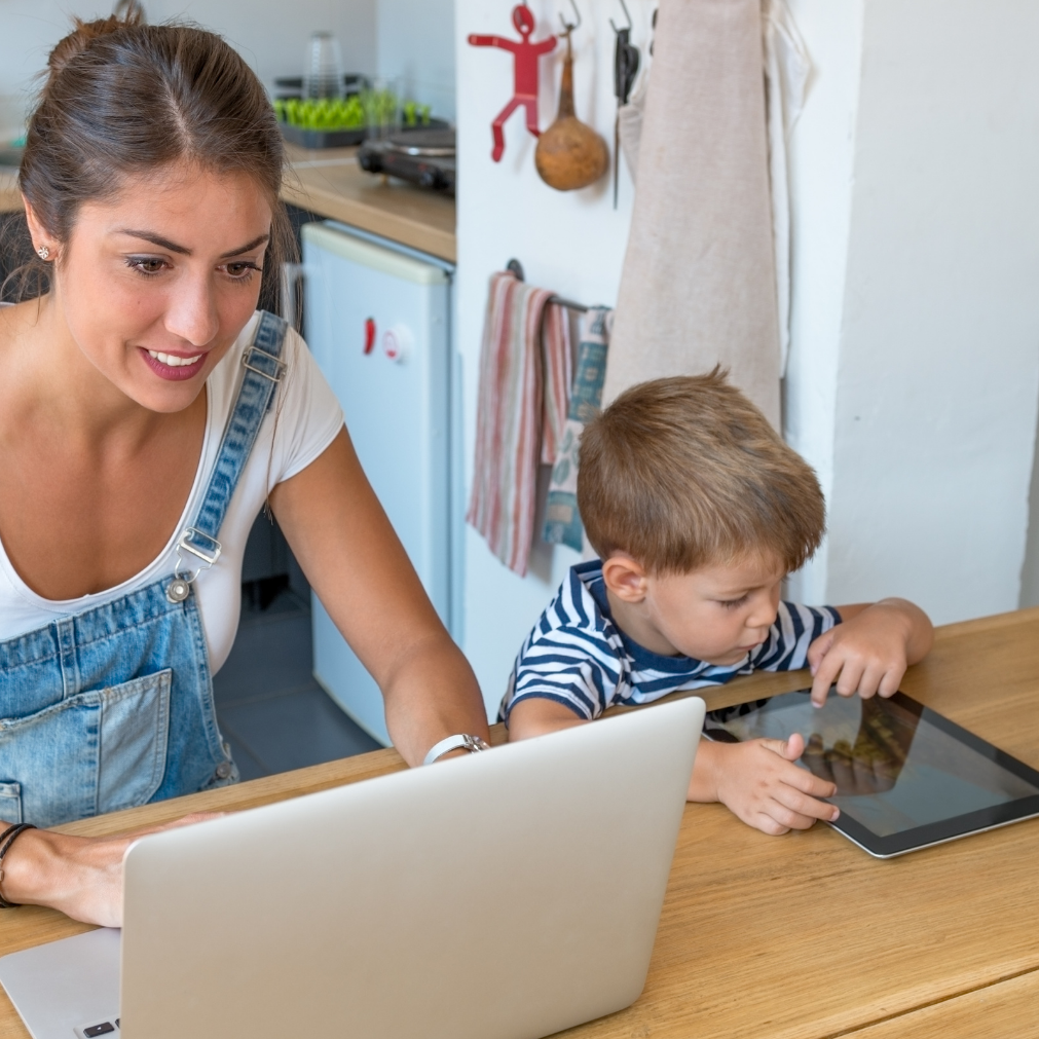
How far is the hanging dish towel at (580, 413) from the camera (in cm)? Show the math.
Edge pixels: (592, 305), (560, 542)
Actual size ≈ 31.8 cm
Apparent size = √((592 − 560)² + (542 − 305)²) = 239 px
Focal length ≈ 1610 px
Distance from the camera = focal length × actual size / apparent size = 1610 × 31.8 / 239 = 214.2 cm
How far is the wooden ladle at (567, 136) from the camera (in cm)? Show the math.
Edge pixels: (565, 33), (607, 166)
Actual size ≈ 17.9 cm
Apparent size = √((607 − 565)² + (166 − 33)²) = 139 px
Distance from the camera = focal length × actual size / apparent size = 1610 × 17.9 / 139 = 207.3 cm
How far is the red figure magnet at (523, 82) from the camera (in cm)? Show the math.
Edge pixels: (514, 6), (540, 134)
Actual size ≈ 17.5 cm
Apparent size = √((540 − 514)² + (134 − 6)²) = 131 px
Distance from the camera = focal length × actual size / apparent size = 1610 × 17.5 / 131 = 215.1 cm
